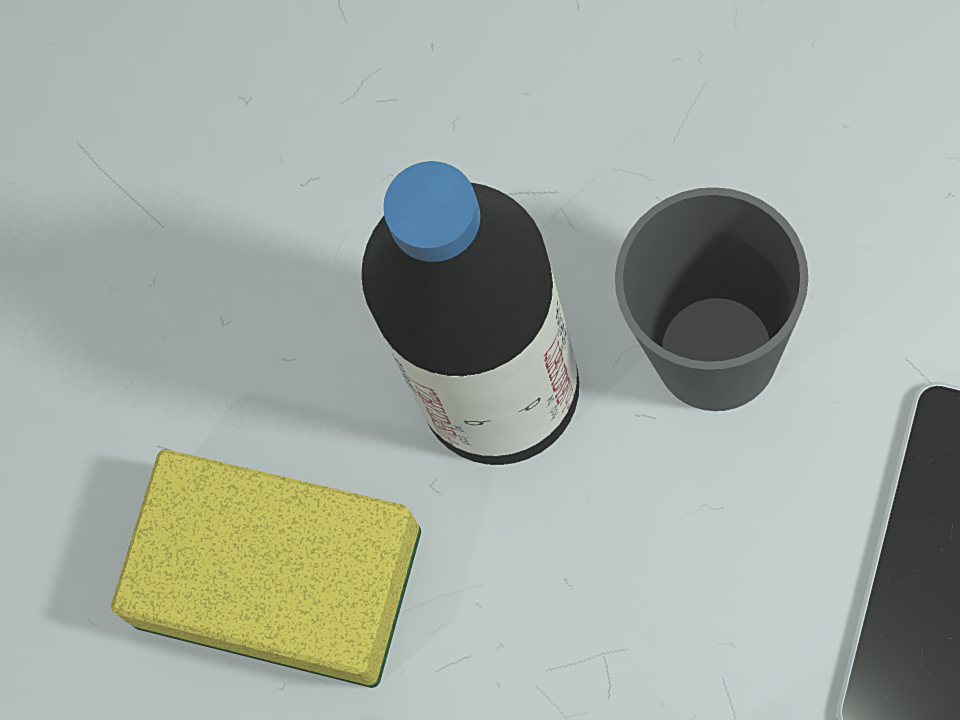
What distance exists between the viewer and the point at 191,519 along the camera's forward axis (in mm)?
913

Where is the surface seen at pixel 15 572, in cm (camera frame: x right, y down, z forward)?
(-18.9, 8.6, 95.2)

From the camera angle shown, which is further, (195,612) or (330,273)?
(330,273)

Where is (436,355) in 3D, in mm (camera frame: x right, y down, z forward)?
(-15, -2, 804)

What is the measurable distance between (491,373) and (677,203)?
103 millimetres

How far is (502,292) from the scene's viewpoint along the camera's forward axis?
0.791m

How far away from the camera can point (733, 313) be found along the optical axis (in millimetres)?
945

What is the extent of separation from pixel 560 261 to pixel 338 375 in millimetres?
103

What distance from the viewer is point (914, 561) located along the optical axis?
90.3 centimetres

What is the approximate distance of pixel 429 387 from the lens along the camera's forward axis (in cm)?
84.9

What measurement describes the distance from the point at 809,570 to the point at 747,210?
0.148m

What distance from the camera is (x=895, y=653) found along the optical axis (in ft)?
2.931

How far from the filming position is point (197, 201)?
3.253 feet

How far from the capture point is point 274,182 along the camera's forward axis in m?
0.990

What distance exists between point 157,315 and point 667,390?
0.215m

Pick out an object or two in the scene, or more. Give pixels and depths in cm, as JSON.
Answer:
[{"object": "bottle", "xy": [471, 314], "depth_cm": 79.0}]
